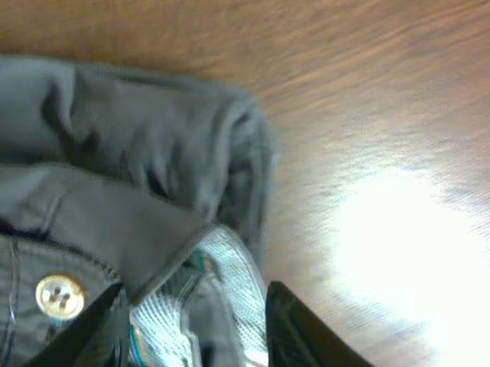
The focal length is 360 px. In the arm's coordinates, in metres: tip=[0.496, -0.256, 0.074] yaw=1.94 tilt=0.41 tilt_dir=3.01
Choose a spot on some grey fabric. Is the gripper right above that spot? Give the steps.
Grey fabric: pixel (37, 166)
Spot straight below the gripper: (172, 244)
Gap right in the picture ≈ -0.055 m
Gap up in the picture ≈ 0.031 m
Picture right, in the arm's axes = (cos(yaw), sin(yaw)) = (cos(1.94), sin(1.94)) = (-0.361, 0.933)
Picture up, in the arm's axes = (-sin(yaw), cos(yaw)) = (-0.933, -0.361)
Move = gap right × picture right + gap up × picture up = -0.055 × (-0.361, 0.933) + 0.031 × (-0.933, -0.361) = (-0.009, -0.063) m
Goal = tip + move = (0.496, -0.256) + (-0.009, -0.063) = (0.487, -0.319) m
Distance to move = √((-0.009)² + (-0.063)²) = 0.064 m
Lined up (within 0.02 m)? 0.064 ≥ 0.02, so no
